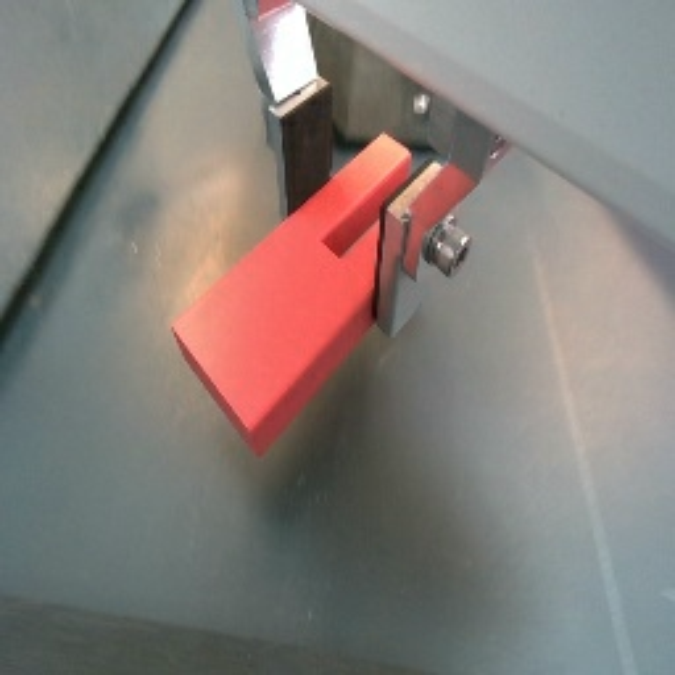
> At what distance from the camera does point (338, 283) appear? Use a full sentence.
Measured from the camera, point (338, 283) is 14.0 centimeters away.
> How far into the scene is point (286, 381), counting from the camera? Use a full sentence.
Relative to the camera, point (286, 381) sits at a depth of 12.4 centimeters.
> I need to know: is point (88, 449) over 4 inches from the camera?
Yep
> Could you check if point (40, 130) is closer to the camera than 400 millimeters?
Yep
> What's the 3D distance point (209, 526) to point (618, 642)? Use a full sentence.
In the real scene, point (209, 526) and point (618, 642) are separated by 13.6 centimeters, point to point.
